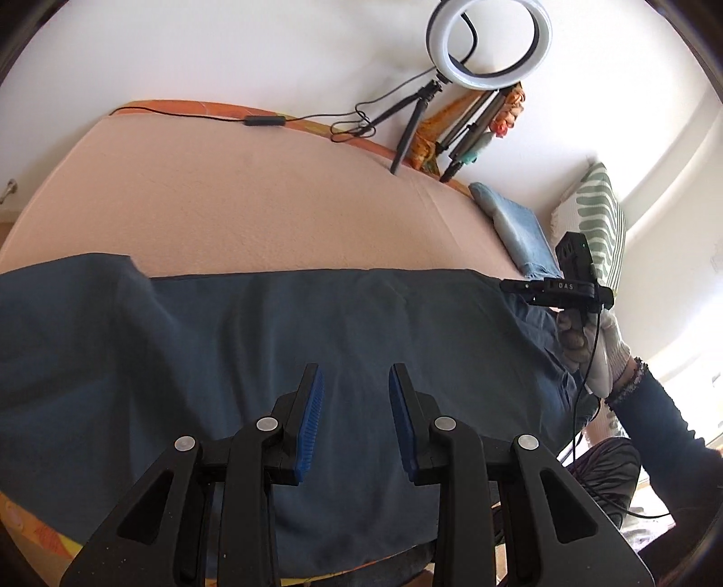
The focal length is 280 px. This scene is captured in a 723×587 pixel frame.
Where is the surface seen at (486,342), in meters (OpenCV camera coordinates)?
(0.151, 0.052, 0.299)

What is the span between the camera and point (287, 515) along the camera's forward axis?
0.398 feet

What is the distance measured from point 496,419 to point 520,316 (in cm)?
18.6

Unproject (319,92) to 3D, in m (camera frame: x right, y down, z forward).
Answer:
(-0.072, -0.392, 0.421)

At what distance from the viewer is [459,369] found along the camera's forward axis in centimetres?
25.5

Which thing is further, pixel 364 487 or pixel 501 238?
pixel 501 238

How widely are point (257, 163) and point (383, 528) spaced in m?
0.394

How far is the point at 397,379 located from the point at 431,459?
3.8cm

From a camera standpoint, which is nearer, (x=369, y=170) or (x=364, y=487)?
(x=364, y=487)

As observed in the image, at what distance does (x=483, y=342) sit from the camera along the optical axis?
11.64 inches

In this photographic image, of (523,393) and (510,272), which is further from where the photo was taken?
(510,272)

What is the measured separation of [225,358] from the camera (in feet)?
0.526

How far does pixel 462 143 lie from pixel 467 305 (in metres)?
0.416

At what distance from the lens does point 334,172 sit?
37.3 cm

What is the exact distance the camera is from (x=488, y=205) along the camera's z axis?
23.03 inches

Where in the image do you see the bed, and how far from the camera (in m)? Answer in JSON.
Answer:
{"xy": [253, 198], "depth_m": 0.269}

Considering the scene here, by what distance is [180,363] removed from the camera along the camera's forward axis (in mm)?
144

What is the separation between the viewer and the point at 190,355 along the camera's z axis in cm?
15.0
